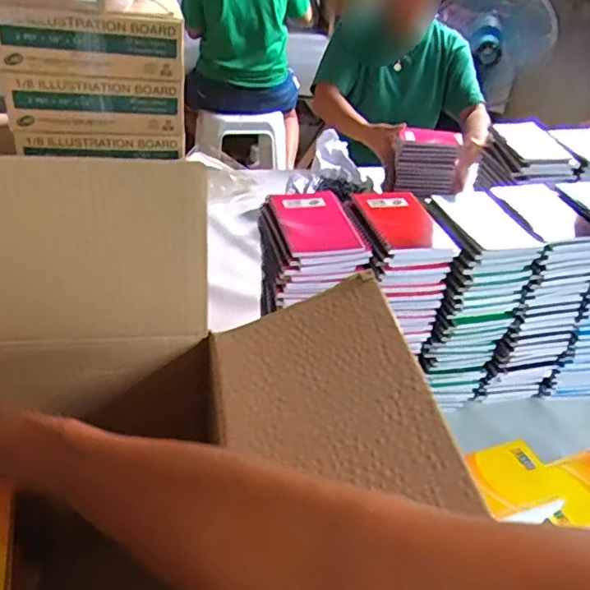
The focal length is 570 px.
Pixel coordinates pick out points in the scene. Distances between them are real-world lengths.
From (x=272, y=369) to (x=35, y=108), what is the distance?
50.47 inches

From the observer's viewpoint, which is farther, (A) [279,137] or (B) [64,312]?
(A) [279,137]

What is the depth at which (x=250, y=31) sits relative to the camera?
2342 millimetres

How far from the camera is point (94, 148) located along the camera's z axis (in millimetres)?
1517

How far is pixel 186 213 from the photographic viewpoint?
43.4cm

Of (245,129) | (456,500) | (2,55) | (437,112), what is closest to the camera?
(456,500)

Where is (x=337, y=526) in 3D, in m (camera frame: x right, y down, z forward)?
(0.016, 0.089, 0.220)

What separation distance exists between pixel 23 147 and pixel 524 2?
6.405 ft

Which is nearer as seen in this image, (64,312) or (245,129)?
(64,312)

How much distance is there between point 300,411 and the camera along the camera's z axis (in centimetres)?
38.7

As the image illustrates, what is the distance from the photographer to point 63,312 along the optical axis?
45.3 centimetres

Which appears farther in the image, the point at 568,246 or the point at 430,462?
the point at 568,246

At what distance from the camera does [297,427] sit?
376mm

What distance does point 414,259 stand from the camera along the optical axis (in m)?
0.653

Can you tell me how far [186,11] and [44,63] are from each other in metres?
1.241

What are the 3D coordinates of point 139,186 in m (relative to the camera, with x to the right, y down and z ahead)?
(-0.115, -0.081, 0.424)

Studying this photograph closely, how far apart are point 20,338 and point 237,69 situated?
2.173 metres

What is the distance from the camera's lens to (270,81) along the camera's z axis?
2505 millimetres

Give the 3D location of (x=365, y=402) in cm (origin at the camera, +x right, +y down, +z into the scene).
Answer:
(4.6, 7.1, 37.7)

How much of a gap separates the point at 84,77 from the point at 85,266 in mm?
1146

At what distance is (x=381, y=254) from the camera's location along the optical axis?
64.8cm

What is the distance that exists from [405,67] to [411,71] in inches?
0.84

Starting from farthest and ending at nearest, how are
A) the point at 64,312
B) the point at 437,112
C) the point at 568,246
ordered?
the point at 437,112 > the point at 568,246 > the point at 64,312
